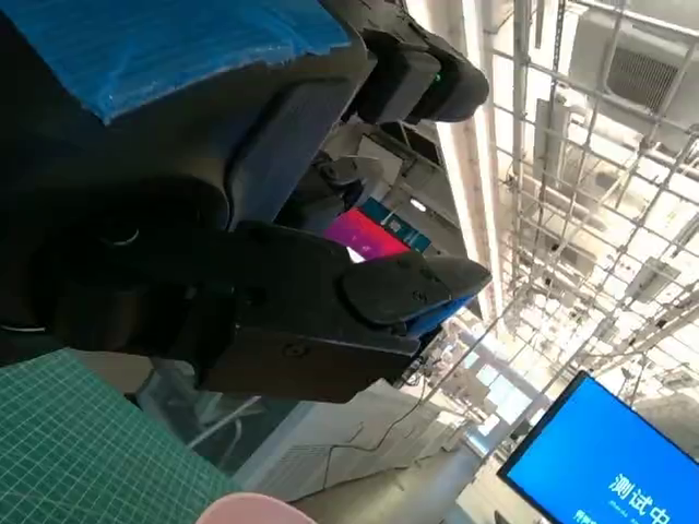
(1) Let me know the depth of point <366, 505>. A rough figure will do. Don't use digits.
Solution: eighty-seven inches
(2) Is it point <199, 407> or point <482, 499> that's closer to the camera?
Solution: point <482, 499>
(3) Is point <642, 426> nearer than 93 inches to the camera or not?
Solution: yes
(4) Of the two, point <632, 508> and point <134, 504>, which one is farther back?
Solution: point <632, 508>
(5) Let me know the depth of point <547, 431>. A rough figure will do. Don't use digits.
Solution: forty inches
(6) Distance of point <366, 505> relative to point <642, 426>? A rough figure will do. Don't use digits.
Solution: sixty-three inches
